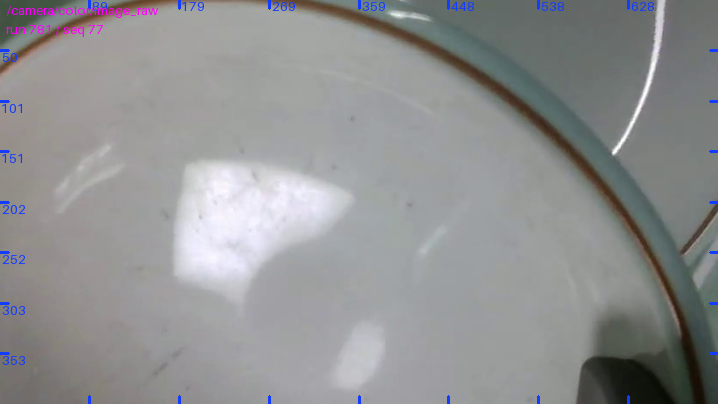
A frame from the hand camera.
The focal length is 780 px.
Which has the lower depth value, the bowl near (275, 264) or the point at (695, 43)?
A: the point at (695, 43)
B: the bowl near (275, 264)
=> B: the bowl near (275, 264)
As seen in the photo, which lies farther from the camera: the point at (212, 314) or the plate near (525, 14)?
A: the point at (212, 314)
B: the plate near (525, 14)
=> B: the plate near (525, 14)
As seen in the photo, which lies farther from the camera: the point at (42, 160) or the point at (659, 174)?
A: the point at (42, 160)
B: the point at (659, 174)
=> B: the point at (659, 174)
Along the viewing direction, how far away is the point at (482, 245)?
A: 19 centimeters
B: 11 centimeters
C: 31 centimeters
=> B: 11 centimeters
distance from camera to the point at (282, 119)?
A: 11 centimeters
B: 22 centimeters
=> A: 11 centimeters
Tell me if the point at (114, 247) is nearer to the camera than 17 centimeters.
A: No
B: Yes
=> B: Yes
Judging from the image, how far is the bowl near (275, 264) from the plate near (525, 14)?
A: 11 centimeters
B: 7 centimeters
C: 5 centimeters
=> A: 11 centimeters
